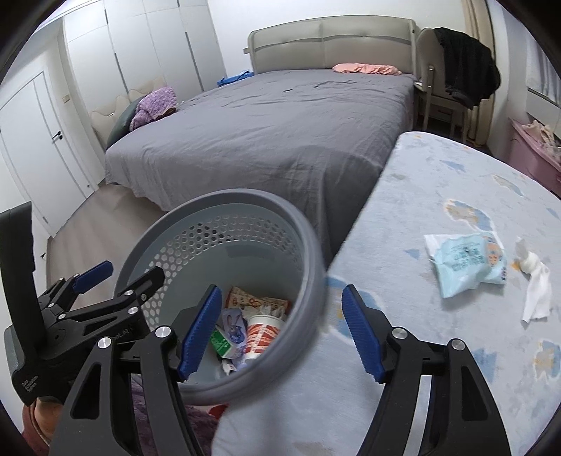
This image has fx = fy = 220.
<question>Need depth of the pale blue crinkled plastic wrapper at 466,263 from the camera. In centimeters, please.</question>
<answer>14.5cm</answer>
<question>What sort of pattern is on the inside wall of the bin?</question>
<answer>Rows of small dots or holes.</answer>
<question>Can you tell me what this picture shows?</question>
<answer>Black gripper arms with blue tips reach over a grey bin holding some rubbish and a pale patterned tabletop with crumpled items on it, with a grey-covered bed in the background.</answer>
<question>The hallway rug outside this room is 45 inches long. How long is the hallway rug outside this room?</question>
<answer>The hallway rug is 45 inches long.</answer>
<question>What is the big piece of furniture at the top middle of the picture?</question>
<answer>It is a bed with a grey cover.</answer>
